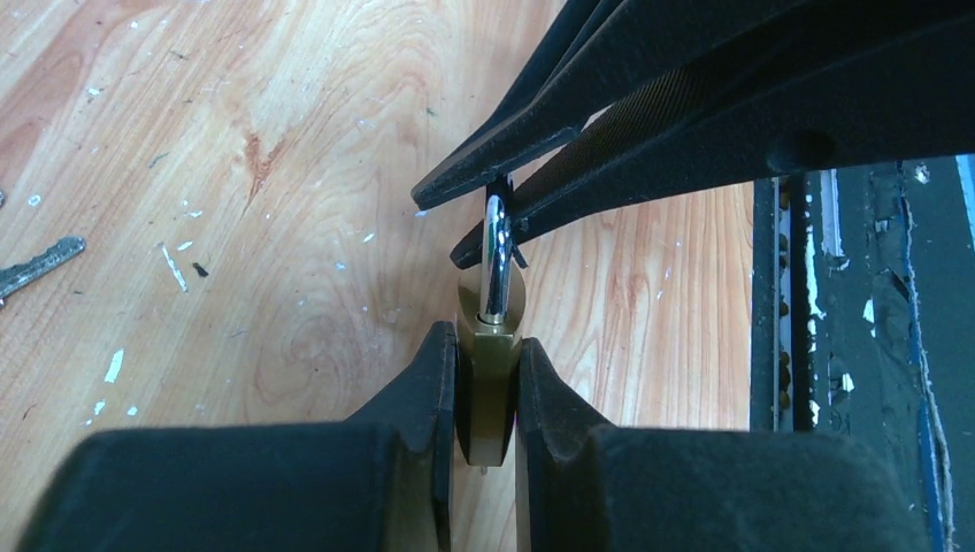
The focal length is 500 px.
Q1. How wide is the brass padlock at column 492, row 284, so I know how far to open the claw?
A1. 1.4 centimetres.

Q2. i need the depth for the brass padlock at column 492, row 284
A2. 10.9 centimetres.

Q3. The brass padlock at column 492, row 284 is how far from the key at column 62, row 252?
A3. 12.2 centimetres.

